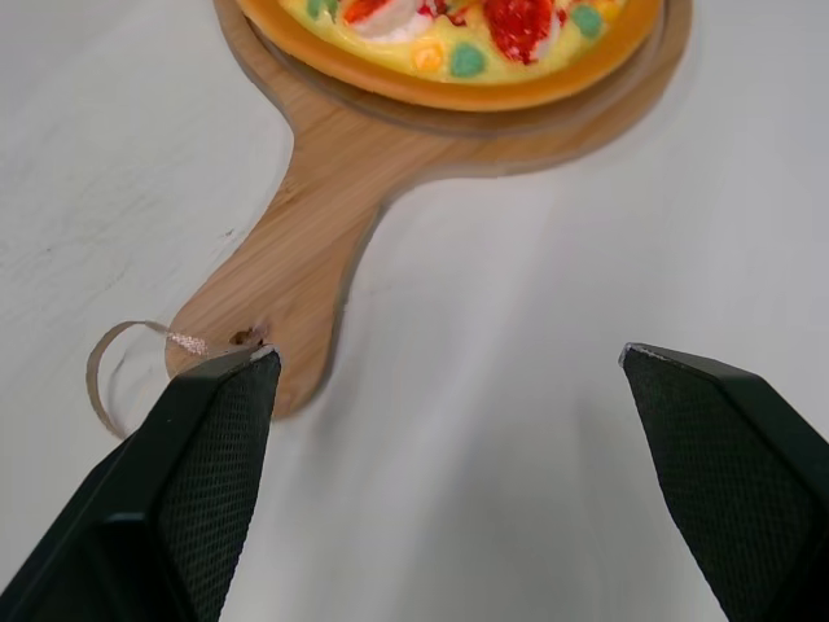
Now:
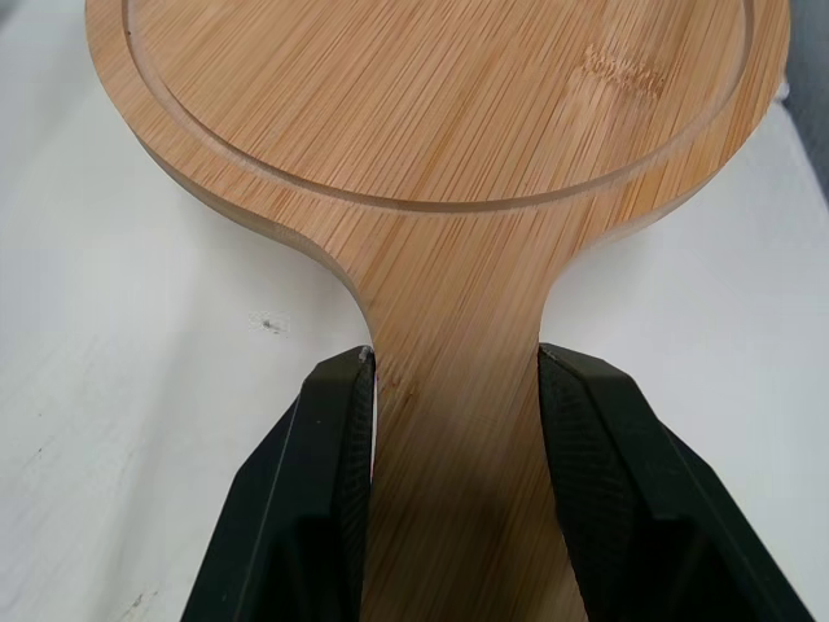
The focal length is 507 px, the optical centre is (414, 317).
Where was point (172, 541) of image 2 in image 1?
[205, 267]
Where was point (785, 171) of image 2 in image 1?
out of view
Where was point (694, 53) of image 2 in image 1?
out of view
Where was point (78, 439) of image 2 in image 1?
[157, 171]
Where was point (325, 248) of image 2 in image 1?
moved
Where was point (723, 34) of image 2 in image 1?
out of view
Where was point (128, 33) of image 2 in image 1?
out of view
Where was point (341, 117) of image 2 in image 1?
out of view
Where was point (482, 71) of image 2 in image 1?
out of view
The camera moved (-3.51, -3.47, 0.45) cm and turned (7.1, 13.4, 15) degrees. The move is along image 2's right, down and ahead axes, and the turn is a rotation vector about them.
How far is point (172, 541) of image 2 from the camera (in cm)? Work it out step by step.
Match in image 1: (205, 267)
Lens distortion: small
Without the rotation = (205, 267) rotated by (-7.1, -13.4, -15) degrees = (51, 408)
Shift in y = 408 − 541 = -133 px
Pixels from centre = 408 − 317 = 91 px
Depth = (focal length × move down − pixels from centre × move ahead) / shift = (507 × (-3.47) − 91 × 0.45) / (-133) = (-1759.29 − 40.95) / (-133) = -1800.24 / (-133) = 13.5 cm
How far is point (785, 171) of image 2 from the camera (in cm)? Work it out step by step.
Match in image 1: out of view, so can't triangulate
Depth ≈ 26.1 cm
